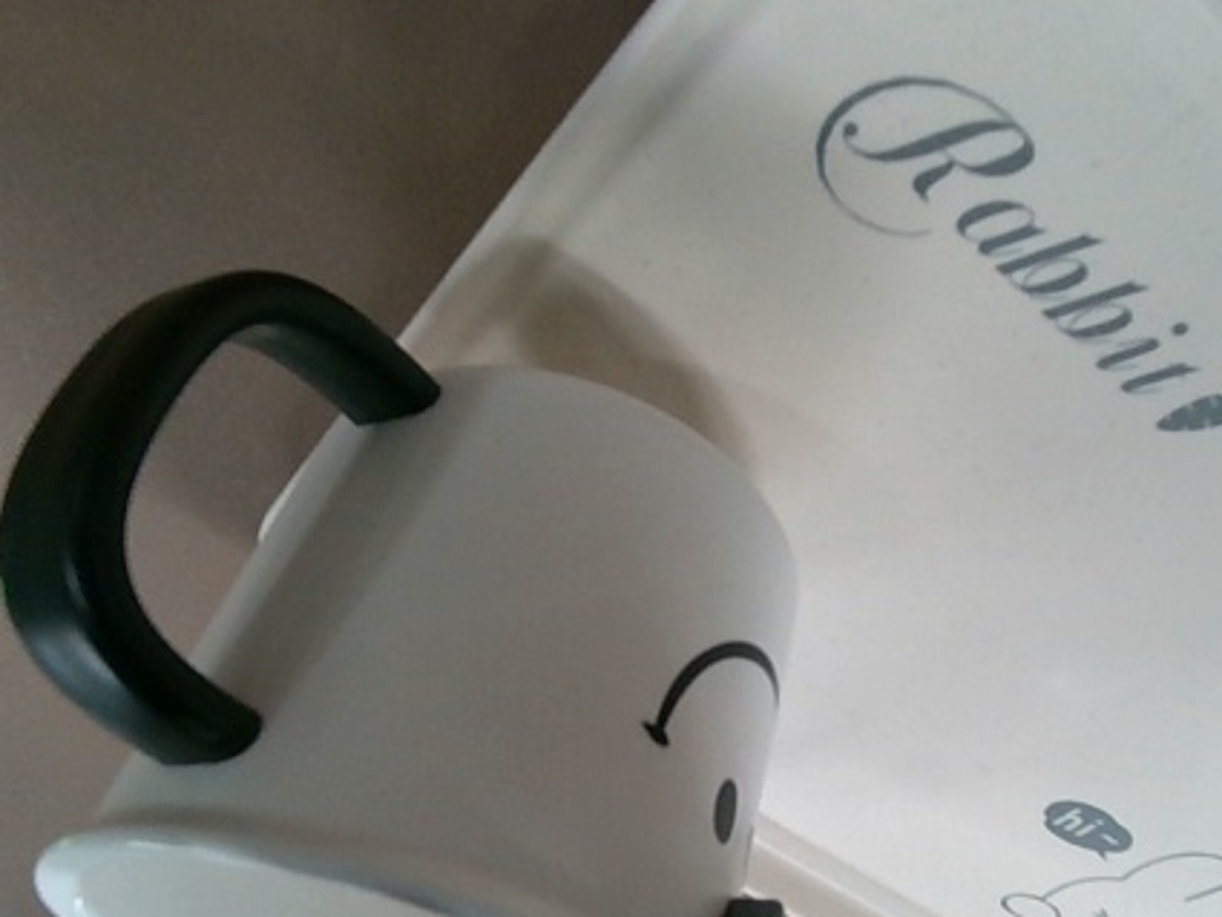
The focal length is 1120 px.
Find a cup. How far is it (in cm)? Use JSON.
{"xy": [449, 763], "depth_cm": 12.2}
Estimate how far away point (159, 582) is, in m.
0.26
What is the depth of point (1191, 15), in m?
0.14
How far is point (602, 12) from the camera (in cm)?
15.9
